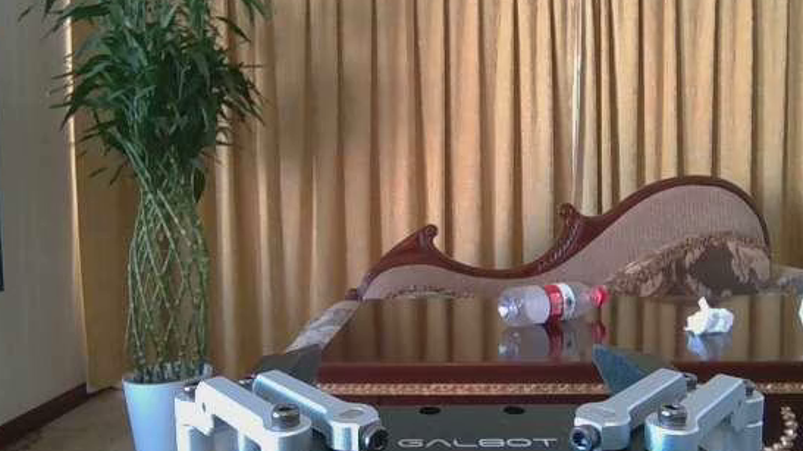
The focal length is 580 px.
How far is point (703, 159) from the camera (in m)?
2.84
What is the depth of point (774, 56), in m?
2.80
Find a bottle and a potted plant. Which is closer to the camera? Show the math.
Bottle: pixel (523, 306), depth ≈ 91.5 cm
Potted plant: pixel (154, 81), depth ≈ 205.7 cm
Depths: 91.5 < 205.7
Closer to the camera: bottle
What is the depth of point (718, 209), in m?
2.25
